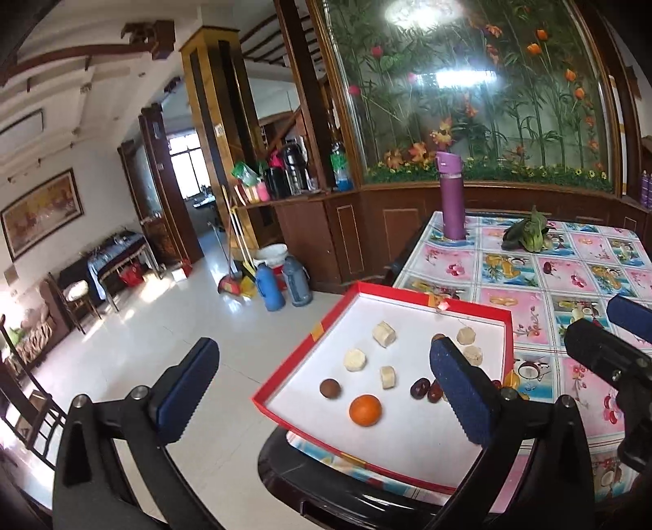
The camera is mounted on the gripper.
Q: which one is more distant the brown longan seen at [330, 388] or pixel [271, 160]
a: the brown longan seen at [330, 388] b: pixel [271, 160]
A: b
Q: Roughly how far is pixel [263, 238] from the brown longan seen at [330, 388] in the actual scene?
a: 0.29 meters b: 1.06 meters c: 0.56 meters d: 2.02 meters
A: d
Q: Check whether the distance from the camera to the red tray seen at [285, 367] is below 0.2 meters.
a: No b: Yes
A: a
Q: How do pixel [335, 107] and pixel [160, 170] compare, which is closer to the camera?
a: pixel [160, 170] b: pixel [335, 107]
A: b
